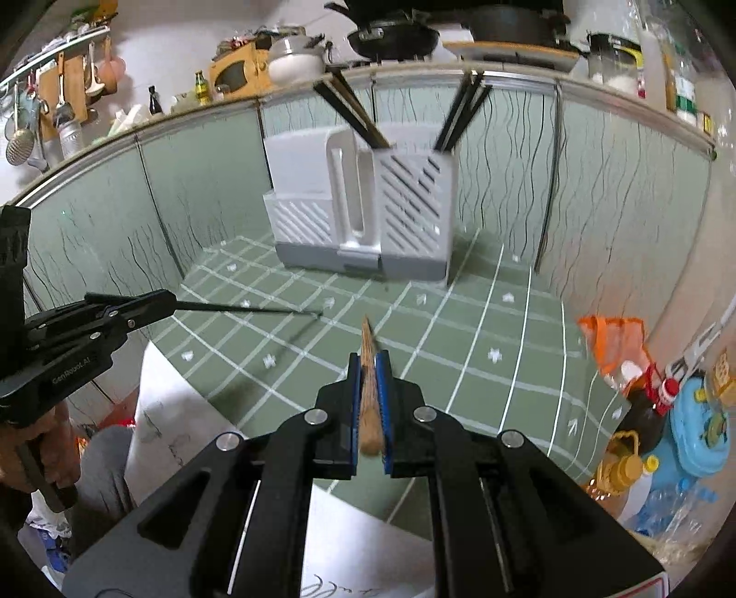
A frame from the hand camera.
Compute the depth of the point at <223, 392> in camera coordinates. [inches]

Roughly 9.3 inches.

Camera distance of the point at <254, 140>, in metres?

Depth: 0.821 metres.

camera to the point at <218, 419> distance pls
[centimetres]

Approximately 21.3 centimetres.

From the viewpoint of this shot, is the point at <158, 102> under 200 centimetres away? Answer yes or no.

yes

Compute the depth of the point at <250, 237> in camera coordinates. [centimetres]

49.4 centimetres, roughly.

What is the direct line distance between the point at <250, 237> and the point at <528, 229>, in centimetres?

Around 61.2 centimetres.

